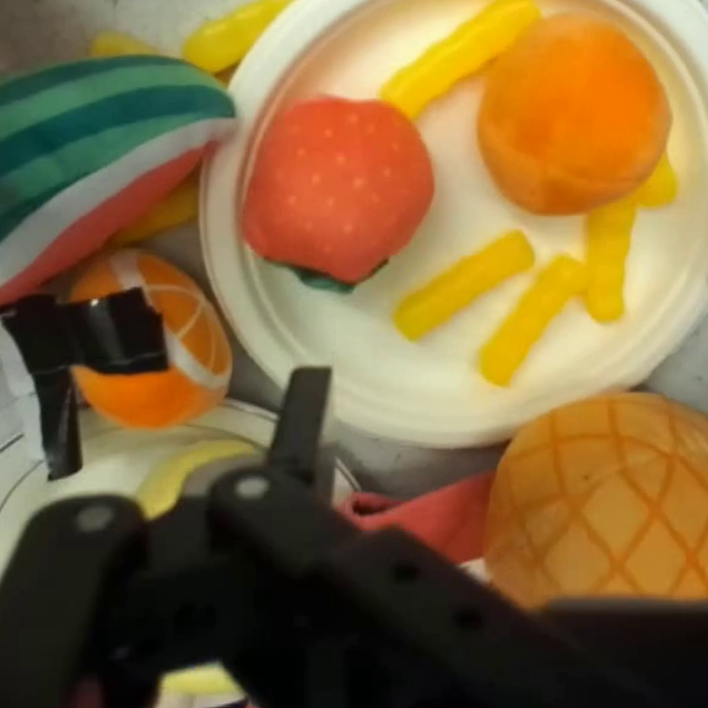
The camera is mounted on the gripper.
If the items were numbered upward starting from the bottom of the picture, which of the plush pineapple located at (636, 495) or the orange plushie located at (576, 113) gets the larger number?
the orange plushie
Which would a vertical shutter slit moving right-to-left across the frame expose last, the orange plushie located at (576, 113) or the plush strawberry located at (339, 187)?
the plush strawberry
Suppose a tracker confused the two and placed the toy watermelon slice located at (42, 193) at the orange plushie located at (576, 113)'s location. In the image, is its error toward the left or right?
right
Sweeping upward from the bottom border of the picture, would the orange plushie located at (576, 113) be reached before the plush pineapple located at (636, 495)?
no
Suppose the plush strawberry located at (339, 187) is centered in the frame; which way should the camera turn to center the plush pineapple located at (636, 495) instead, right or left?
right
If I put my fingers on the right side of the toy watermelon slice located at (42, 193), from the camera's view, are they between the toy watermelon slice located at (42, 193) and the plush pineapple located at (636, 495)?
yes
